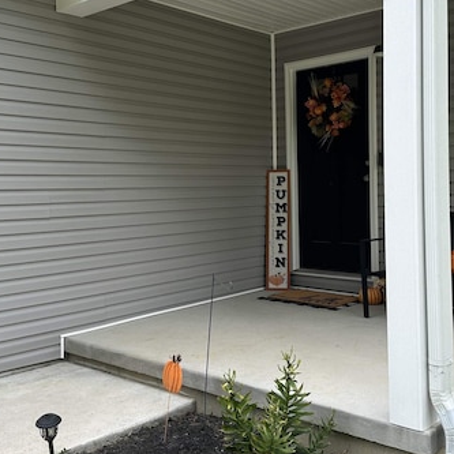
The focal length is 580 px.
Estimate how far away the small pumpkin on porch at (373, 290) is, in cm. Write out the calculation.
Edge pixels: (357, 294), (385, 294)
Actual size ≈ 21.3 cm
Apparent size = 385 - 357 = 28 px
Distance = focal length · actual size / apparent size = 580 · 21.3 / 28 = 441.2 cm
